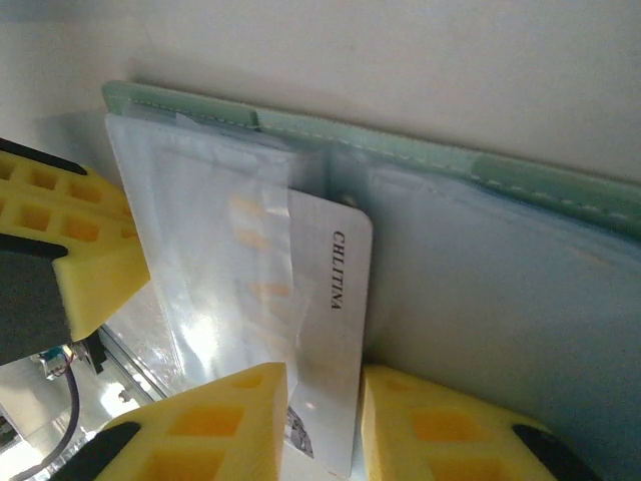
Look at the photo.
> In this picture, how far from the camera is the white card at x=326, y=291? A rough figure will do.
Roughly 3 inches from the viewpoint.
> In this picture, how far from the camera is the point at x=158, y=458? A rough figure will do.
Roughly 2 inches from the viewpoint.
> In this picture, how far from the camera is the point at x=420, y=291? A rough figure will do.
Roughly 3 inches from the viewpoint.
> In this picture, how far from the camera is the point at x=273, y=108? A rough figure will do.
Roughly 3 inches from the viewpoint.
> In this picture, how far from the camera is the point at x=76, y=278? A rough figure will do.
Roughly 4 inches from the viewpoint.
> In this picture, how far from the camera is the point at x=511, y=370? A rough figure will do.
Roughly 3 inches from the viewpoint.
